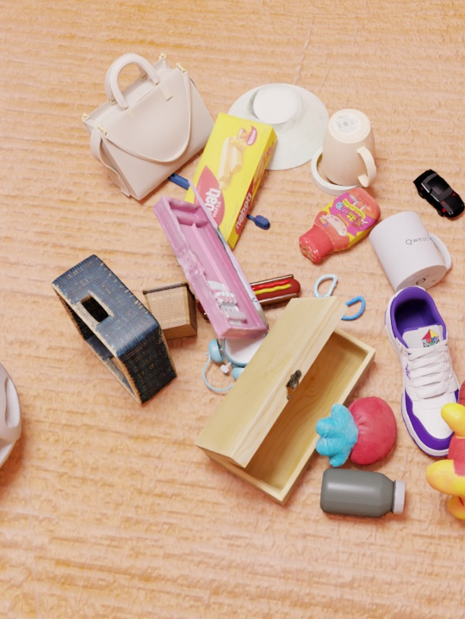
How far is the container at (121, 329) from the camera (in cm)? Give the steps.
Opposite edges: (68, 269), (168, 384)
Real span ~ 20.7 cm
Span in pixels = sqrt((168 - 68)**2 + (384 - 269)**2) = 152 px
Focal length ~ 790 px
Distance from the camera = focal length * real span / span in pixels = 790 * 20.7 / 152 = 107.6 cm
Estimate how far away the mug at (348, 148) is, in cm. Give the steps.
Opposite edges: (348, 108), (348, 186)
Real span ~ 12.0 cm
Span in pixels = 186 - 108 = 78 px
Distance from the camera = focal length * real span / span in pixels = 790 * 12.0 / 78 = 121.5 cm
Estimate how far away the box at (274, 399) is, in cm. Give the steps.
Opposite edges: (344, 303), (235, 476)
Real span ~ 27.6 cm
Span in pixels = sqrt((344 - 235)**2 + (476 - 303)**2) = 204 px
Distance from the camera = focal length * real span / span in pixels = 790 * 27.6 / 204 = 106.9 cm
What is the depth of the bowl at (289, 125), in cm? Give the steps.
Opposite edges: (255, 87), (308, 161)
Real span ~ 14.9 cm
Span in pixels = sqrt((308 - 255)**2 + (161 - 87)**2) = 91 px
Distance from the camera = focal length * real span / span in pixels = 790 * 14.9 / 91 = 129.4 cm
